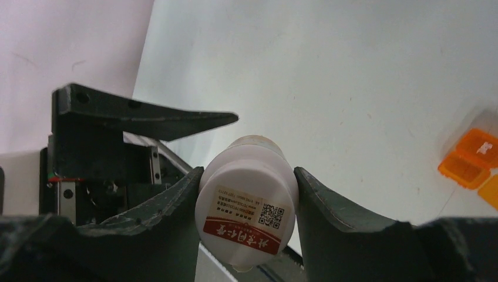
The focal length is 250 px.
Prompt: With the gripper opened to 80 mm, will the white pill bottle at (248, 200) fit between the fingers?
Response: Yes.

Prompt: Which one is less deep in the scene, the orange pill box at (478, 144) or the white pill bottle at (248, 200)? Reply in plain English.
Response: When the orange pill box at (478, 144) and the white pill bottle at (248, 200) are compared by distance to the camera, the closer is the white pill bottle.

